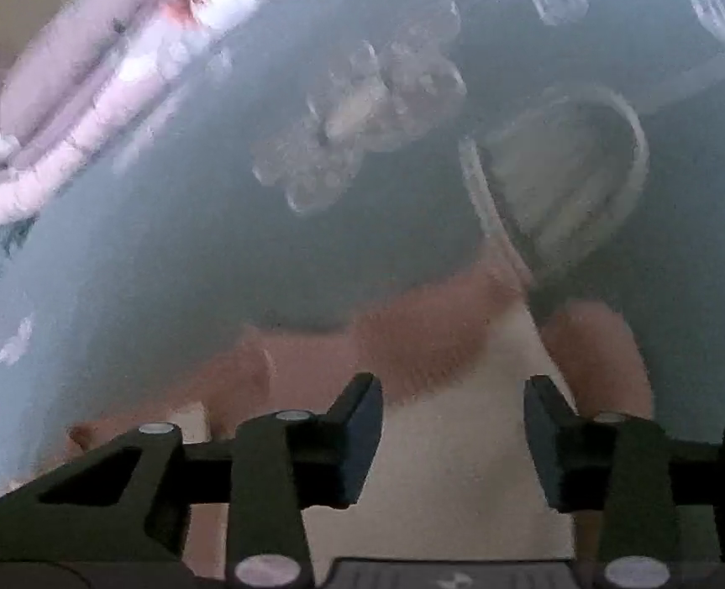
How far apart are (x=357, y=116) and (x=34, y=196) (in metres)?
0.81

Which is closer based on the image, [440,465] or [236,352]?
[440,465]

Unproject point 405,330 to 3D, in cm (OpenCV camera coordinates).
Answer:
(1.4, 1.2, 21.1)

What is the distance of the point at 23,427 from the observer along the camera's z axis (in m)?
0.50

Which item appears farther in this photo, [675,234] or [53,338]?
[53,338]

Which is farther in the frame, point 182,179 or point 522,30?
point 182,179

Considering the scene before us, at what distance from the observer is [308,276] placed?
307 millimetres

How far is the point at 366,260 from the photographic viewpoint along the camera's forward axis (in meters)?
0.28

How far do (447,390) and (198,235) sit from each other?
0.960 ft

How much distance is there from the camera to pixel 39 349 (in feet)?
1.90

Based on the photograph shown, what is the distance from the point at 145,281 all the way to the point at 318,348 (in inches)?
10.47

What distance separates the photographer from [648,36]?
0.759ft

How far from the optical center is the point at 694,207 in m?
0.18

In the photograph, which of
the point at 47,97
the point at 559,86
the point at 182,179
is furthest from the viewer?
the point at 47,97

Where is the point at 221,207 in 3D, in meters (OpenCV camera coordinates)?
(-0.100, -0.059, 0.430)

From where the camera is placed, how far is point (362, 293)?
0.27 metres

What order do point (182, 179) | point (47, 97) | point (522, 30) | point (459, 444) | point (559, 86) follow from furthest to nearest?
1. point (47, 97)
2. point (182, 179)
3. point (522, 30)
4. point (559, 86)
5. point (459, 444)

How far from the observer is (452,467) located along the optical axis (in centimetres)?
16.7

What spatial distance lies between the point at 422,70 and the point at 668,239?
0.697 feet

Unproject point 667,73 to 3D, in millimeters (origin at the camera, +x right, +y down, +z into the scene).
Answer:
(118, -87, 214)

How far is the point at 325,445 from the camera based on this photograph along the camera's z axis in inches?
4.16

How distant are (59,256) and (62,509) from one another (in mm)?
745

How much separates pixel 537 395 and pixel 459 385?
67 millimetres
